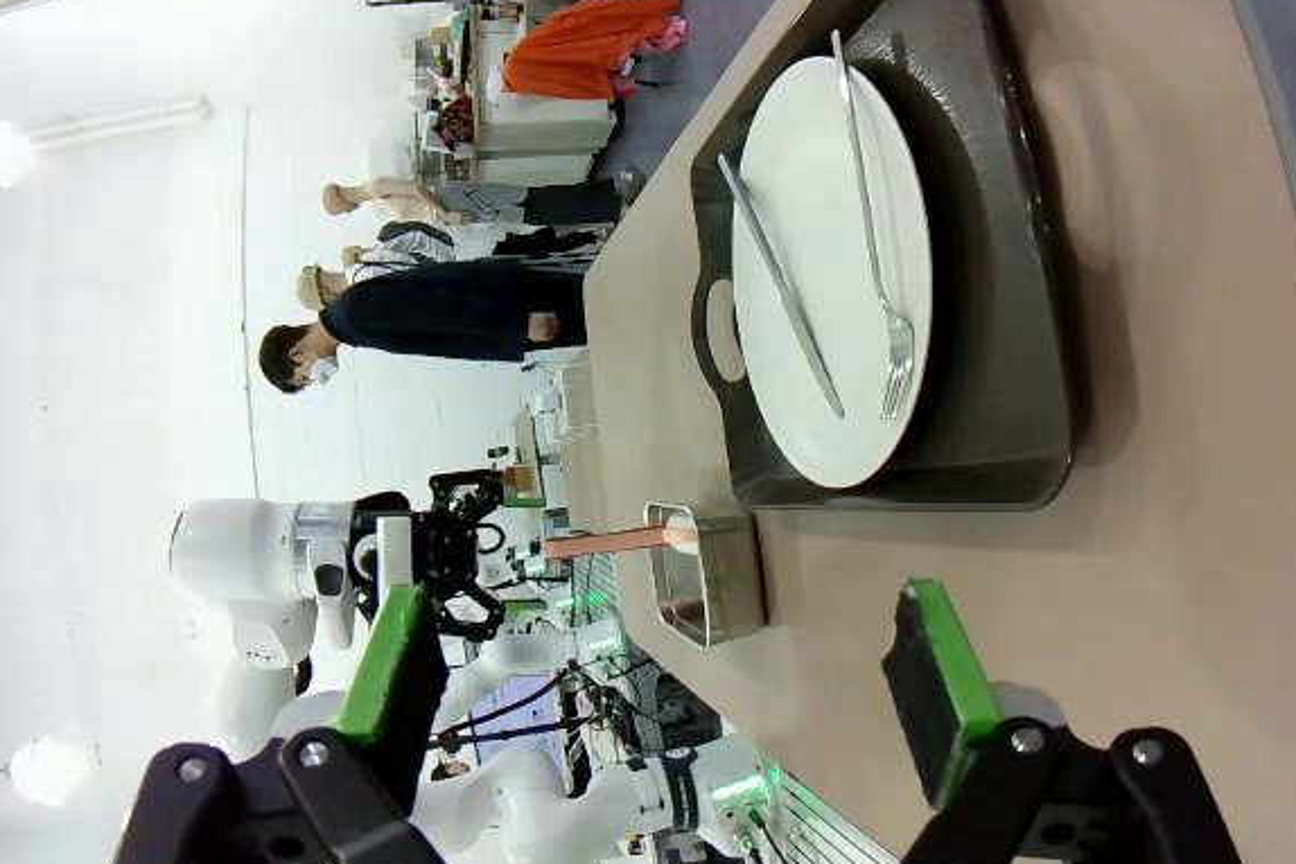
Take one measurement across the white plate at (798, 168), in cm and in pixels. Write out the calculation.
Real size ≈ 25.4 cm
Opposite edges: (819, 57), (845, 485)
Size in pixels = √((845 - 819)² + (485 - 57)²) = 429 px
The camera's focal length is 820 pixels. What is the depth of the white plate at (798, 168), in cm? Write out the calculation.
Depth = focal length · real size / size in pixels = 820 · 25.4 / 429 = 48.6 cm
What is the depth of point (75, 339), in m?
3.72
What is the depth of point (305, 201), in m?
4.21
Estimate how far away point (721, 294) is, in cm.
71.1
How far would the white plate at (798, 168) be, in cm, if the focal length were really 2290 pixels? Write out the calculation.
Depth = focal length · real size / size in pixels = 2290 · 25.4 / 429 = 135.6 cm
